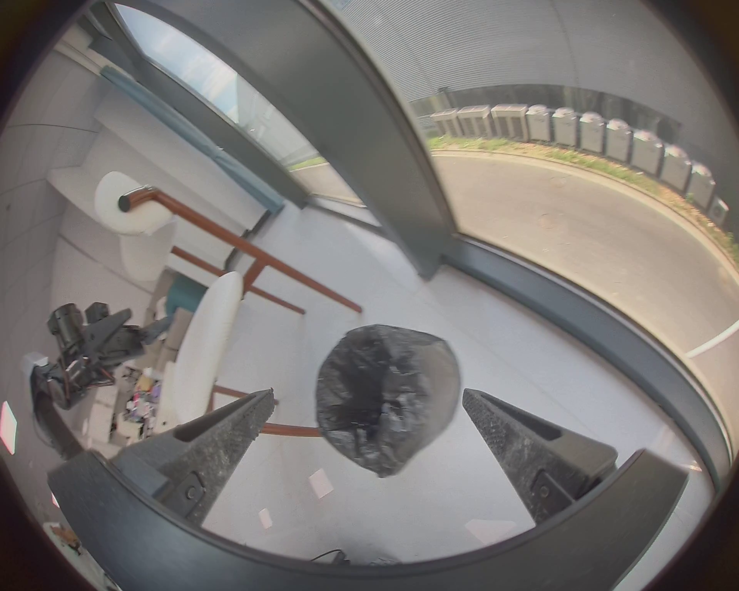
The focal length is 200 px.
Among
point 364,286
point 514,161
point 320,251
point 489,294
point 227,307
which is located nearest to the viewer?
point 514,161

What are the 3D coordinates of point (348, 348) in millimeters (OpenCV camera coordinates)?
(-38, 102, 372)

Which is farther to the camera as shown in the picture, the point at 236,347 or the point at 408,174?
the point at 236,347

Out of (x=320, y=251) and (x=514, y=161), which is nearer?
(x=514, y=161)

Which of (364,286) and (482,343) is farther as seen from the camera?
(364,286)

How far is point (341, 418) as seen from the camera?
32.0cm

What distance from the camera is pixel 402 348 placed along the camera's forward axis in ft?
0.983

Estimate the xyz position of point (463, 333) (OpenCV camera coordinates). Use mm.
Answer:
(244, 98, 477)

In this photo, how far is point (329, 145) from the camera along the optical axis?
0.889 feet

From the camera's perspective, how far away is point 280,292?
1.160 m

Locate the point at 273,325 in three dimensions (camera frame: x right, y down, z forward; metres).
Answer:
(-0.523, 0.169, 1.041)

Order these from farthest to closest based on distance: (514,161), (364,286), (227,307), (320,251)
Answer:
(320,251) > (364,286) > (227,307) > (514,161)

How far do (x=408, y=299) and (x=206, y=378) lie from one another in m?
0.553

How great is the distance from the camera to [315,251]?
1.121 meters

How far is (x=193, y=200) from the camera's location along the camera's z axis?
5.880 feet

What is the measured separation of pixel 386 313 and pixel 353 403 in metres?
0.350

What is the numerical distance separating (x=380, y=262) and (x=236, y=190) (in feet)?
7.305

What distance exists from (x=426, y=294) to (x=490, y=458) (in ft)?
1.504

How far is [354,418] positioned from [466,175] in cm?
50.8

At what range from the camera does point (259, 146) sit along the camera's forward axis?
1.172 meters

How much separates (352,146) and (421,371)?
372 mm

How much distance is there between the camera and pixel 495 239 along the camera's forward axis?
17.19 inches

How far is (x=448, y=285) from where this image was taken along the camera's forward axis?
0.557 metres
